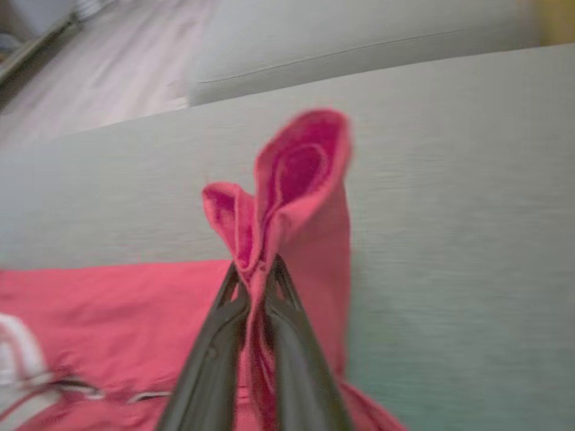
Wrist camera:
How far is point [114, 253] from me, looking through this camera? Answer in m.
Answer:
0.234 m
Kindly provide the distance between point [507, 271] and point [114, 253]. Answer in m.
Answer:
0.273 m
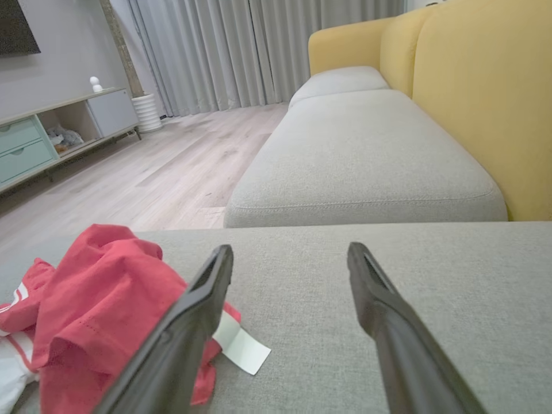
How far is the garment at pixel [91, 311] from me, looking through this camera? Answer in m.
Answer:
0.182 m
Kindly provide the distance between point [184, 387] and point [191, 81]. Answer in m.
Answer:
3.981 m
